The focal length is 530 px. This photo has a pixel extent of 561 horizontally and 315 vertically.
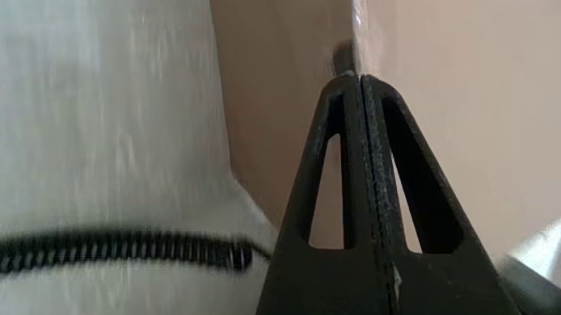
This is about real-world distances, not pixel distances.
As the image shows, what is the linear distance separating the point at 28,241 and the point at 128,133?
0.295 ft

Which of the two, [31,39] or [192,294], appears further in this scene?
[192,294]

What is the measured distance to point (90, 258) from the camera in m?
0.349

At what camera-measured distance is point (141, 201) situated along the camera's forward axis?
364mm

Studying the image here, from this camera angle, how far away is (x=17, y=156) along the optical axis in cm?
30.5

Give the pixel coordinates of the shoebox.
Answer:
(523, 20)

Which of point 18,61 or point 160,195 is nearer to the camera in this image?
point 18,61

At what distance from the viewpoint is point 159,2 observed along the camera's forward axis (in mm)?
293

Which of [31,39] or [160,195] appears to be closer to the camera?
[31,39]

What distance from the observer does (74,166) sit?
12.82 inches

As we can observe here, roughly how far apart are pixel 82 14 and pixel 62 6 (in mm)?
11

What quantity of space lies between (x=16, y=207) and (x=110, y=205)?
0.181 feet

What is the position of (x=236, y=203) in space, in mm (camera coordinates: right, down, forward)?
(-34, 34, 403)

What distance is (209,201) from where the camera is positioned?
1.286 ft

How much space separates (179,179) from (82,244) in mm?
74

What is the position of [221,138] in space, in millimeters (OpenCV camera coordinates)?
(-41, -14, 365)

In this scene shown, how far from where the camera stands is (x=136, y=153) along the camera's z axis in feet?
1.122

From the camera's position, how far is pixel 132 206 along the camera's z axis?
364 mm
